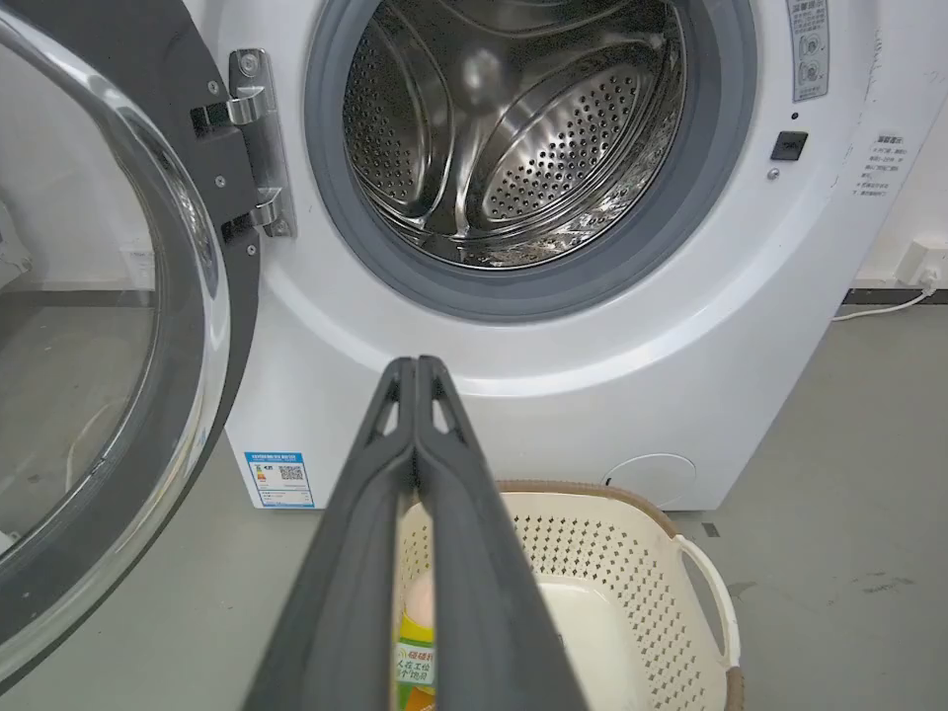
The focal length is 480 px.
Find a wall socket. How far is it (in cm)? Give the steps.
Position in the image: (933, 253)
Edges: (916, 286), (943, 237)
Apparent size = √((943 − 916)² + (286 − 237)²) = 56 px
Actual size ≈ 11.4 cm
Depth = focal length × actual size ÷ apparent size = 480 × 11.4 ÷ 56 = 97.7 cm
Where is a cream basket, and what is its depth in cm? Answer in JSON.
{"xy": [604, 546], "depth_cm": 54.0}
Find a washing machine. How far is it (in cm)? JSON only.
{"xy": [249, 235], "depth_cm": 36.1}
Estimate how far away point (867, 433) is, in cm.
75.4
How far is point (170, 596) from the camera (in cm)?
57.6
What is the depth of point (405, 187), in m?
0.756
